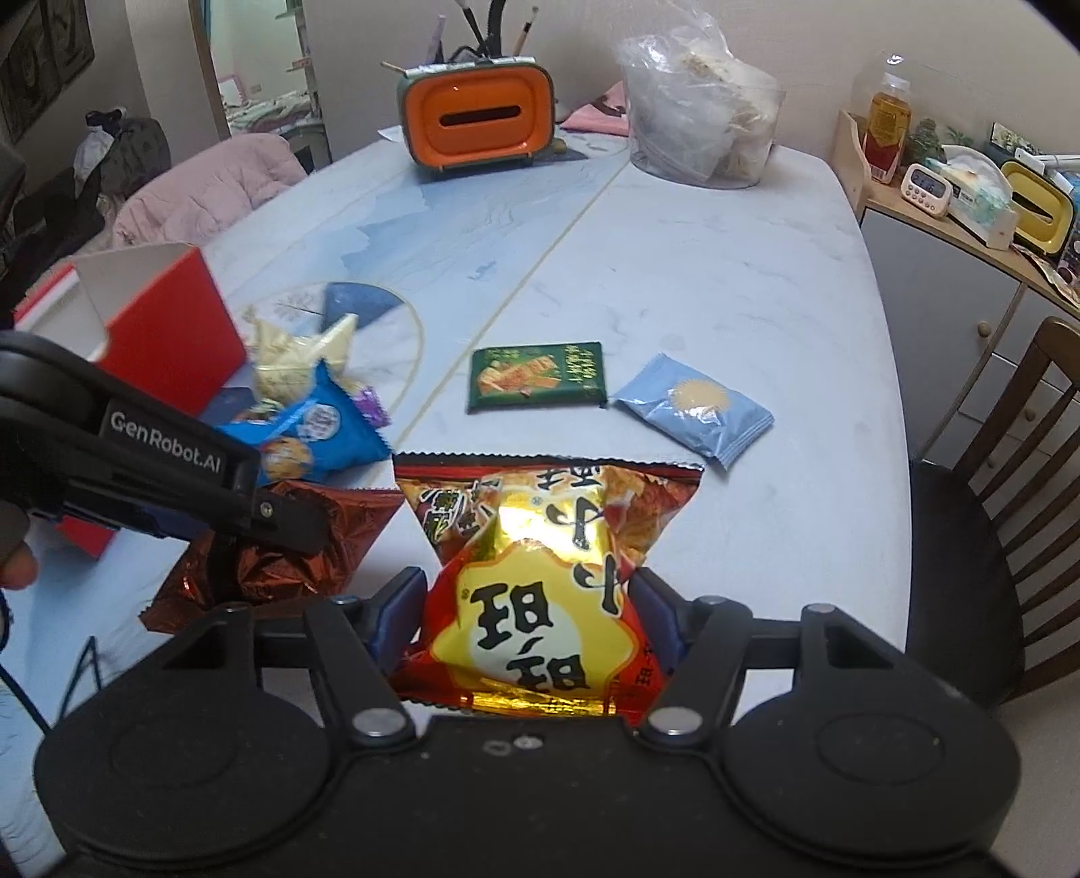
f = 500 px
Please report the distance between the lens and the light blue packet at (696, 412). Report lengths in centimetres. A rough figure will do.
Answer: Somewhere near 27 centimetres.
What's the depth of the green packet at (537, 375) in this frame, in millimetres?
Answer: About 302 millimetres from the camera.
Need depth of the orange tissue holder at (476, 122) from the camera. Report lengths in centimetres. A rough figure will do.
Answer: Roughly 51 centimetres.
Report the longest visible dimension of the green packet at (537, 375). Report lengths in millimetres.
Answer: Around 84 millimetres long.
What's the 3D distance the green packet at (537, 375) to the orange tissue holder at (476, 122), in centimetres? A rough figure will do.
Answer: Straight line: 42 centimetres.
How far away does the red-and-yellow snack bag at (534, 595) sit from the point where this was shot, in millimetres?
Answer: 110 millimetres from the camera.
